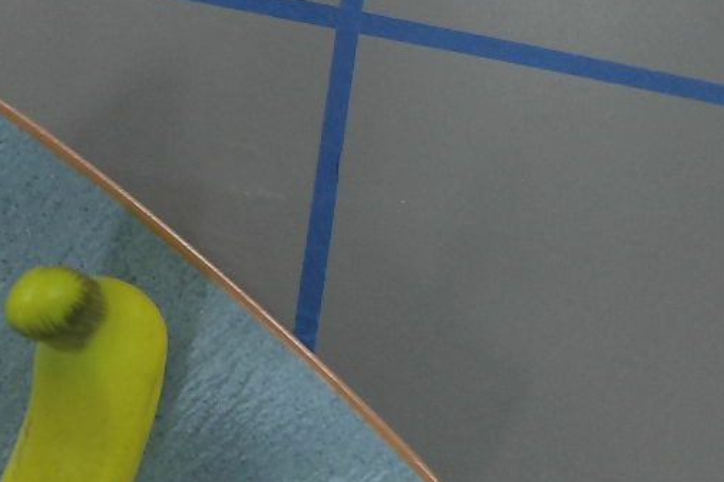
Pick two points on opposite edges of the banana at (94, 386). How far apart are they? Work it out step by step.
Actual span ≈ 3.6 cm
Edges: (31, 383), (160, 390)
Span in pixels = √((160 − 31)² + (390 − 383)²) = 129 px
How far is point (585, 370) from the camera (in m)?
0.292
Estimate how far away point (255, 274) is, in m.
0.276
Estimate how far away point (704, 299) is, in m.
0.304
